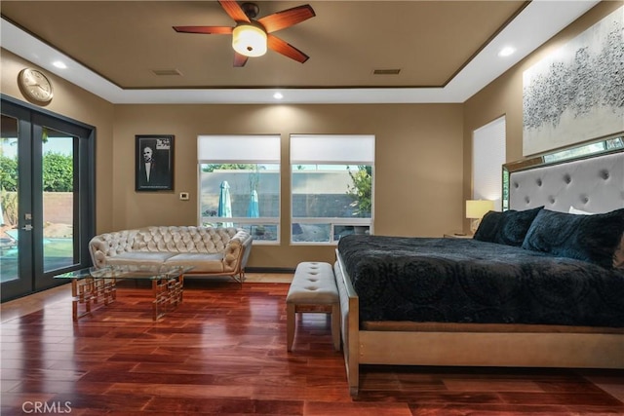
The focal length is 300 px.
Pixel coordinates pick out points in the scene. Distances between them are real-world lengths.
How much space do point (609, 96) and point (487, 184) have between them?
203cm

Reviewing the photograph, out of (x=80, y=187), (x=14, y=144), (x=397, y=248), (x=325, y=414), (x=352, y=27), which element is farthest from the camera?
(x=80, y=187)

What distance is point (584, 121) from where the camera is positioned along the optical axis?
2.69 meters

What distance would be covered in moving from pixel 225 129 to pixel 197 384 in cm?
420

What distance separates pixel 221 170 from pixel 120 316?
2.88m

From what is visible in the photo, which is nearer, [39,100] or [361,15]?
[361,15]

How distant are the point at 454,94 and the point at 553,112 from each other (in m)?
1.88

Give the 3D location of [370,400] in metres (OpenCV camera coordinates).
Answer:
(0.33, 1.11, 1.75)

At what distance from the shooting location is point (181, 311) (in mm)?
3227

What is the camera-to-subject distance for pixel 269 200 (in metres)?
5.26

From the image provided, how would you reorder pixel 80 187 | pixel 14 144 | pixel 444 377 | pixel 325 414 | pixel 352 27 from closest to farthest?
pixel 325 414 → pixel 444 377 → pixel 352 27 → pixel 14 144 → pixel 80 187

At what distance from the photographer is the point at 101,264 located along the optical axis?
4.05m

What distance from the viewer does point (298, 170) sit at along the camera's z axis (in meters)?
5.25

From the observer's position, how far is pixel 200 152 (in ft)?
17.4

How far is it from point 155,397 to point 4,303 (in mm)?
3077

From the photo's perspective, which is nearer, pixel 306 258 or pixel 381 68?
pixel 381 68

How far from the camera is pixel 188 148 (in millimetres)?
5242

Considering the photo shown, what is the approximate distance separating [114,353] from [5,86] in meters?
3.37

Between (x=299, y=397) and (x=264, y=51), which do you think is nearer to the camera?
(x=299, y=397)

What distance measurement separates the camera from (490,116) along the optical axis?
4219mm

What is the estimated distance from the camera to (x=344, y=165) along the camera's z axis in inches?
206

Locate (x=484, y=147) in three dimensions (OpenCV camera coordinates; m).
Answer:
(2.55, -0.90, 4.49)

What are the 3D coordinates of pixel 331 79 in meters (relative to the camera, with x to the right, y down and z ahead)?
(0.28, -1.83, 4.30)
